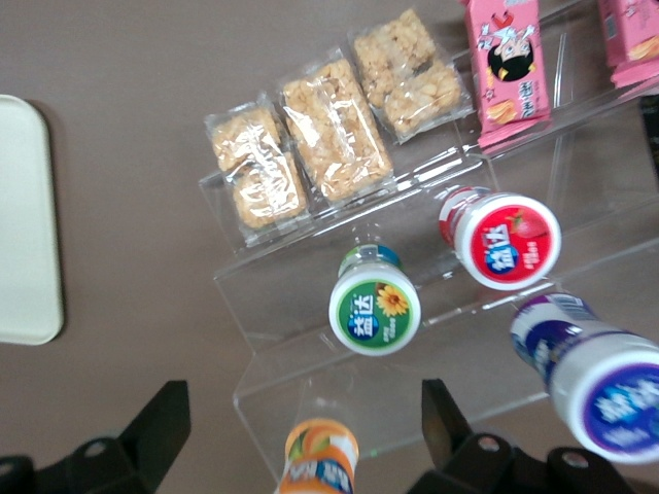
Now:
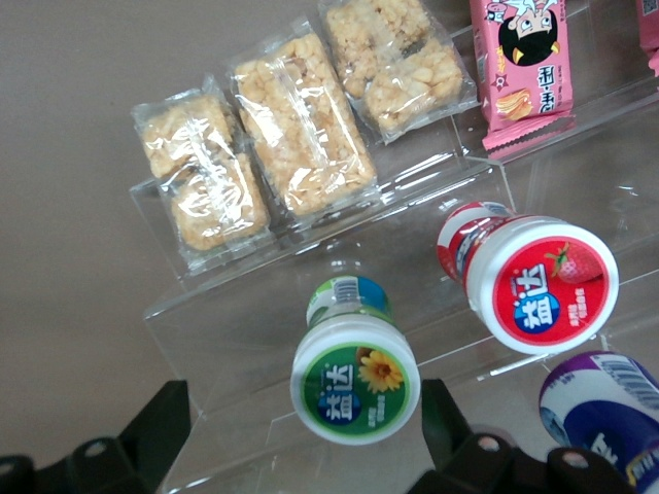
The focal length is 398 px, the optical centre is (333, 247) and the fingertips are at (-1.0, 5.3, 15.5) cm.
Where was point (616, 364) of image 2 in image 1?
[563, 299]
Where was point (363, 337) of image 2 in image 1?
[380, 276]
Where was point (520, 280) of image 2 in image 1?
[488, 235]
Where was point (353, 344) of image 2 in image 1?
[373, 280]
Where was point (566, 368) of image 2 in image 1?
[528, 304]
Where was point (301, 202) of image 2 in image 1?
[333, 189]
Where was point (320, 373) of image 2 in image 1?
[350, 301]
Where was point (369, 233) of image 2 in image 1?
[386, 211]
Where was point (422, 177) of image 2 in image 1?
[430, 170]
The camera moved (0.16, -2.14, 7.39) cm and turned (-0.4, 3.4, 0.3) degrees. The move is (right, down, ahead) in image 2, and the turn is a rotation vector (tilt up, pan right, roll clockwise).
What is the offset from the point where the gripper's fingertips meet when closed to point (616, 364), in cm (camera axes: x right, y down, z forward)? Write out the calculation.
Match in image 1: (563, 299)
Lens distortion: small
Without the rotation = (563, 299) rotated by (0.4, -3.4, -0.3) degrees = (533, 293)
Parallax in x = 533 - 616 = -83 px
Pixels from centre = 533 - 333 = 200 px
Depth = (focal length × move right - pixels from centre × move ahead) / parallax = (398 × 0.16 - 200 × 7.39) / (-83) = (63.68 - 1478) / (-83) = -1414.32 / (-83) = 17.0 cm
Right of the camera ≈ 12.2 cm
Down from the camera ≈ 5.1 cm
From the fingertips = (right, down, depth) - fingertips = (12.2, 5.1, 17.0) - (-1.0, 5.3, 15.5) = (13.2, -0.2, 1.5) cm
Between the fingers? no
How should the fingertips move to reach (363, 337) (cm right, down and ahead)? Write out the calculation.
Match in image 1: (380, 276)
Lens distortion: small
Without the rotation = (380, 276) rotated by (0.4, -3.4, -0.3) degrees = (356, 273)
Parallax in y = 273 - 337 = -64 px
Pixels from centre = 273 - 247 = 26 px
Depth = (focal length × move down - pixels from centre × move ahead) / parallax = (398 × (-2.14) - 26 × 7.39) / (-64) = (-851.72 - 192.14) / (-64) = -1043.86 / (-64) = 16.3 cm
Right of the camera = (x - centre x) × depth / focal length = (363 - 333) × 16.3 / 398 = 1.2 cm
Down from the camera = (y - centre y) × depth / focal length = (337 - 247) × 16.3 / 398 = 3.7 cm
From the fingertips = (right, down, depth) - fingertips = (1.2, 3.7, 16.3) - (-1.0, 5.3, 15.5) = (2.2, -1.6, 0.8) cm
Between the fingers? maybe
